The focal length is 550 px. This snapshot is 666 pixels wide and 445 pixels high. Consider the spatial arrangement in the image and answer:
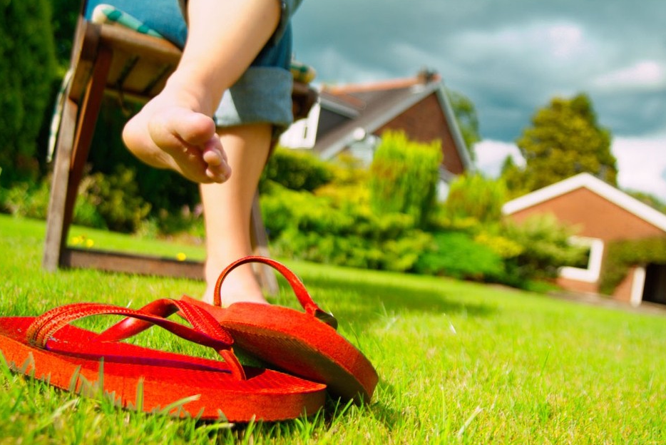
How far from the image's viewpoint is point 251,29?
4.08 ft

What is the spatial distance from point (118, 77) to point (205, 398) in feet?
5.80

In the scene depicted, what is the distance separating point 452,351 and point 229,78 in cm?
92

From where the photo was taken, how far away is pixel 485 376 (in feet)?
4.13

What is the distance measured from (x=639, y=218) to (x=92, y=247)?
1907 cm

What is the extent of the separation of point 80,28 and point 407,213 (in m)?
9.05

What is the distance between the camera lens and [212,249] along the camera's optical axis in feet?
4.88

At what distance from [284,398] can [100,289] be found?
3.58 ft

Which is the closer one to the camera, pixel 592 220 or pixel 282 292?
pixel 282 292

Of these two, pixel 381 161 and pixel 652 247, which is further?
pixel 652 247

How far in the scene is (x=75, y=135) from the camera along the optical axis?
2.18 m

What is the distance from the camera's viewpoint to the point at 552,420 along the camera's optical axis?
987mm

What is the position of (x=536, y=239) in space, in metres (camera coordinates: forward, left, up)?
(13.94, -5.11, -0.44)

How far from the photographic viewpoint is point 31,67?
6540 millimetres

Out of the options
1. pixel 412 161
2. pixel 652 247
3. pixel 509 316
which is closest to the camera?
pixel 509 316

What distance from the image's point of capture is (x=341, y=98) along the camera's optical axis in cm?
1927

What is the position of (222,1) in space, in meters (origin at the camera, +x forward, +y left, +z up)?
(1.24, 0.25, 0.49)

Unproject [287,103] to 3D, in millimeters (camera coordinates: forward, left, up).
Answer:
(1607, 134, 345)

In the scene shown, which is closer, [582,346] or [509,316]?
[582,346]

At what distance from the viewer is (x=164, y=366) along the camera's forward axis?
2.63ft

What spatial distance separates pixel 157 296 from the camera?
1627 millimetres

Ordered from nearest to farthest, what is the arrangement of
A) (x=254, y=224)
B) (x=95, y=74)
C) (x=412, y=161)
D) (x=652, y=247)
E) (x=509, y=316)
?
1. (x=95, y=74)
2. (x=254, y=224)
3. (x=509, y=316)
4. (x=412, y=161)
5. (x=652, y=247)

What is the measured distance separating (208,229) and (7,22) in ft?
20.8
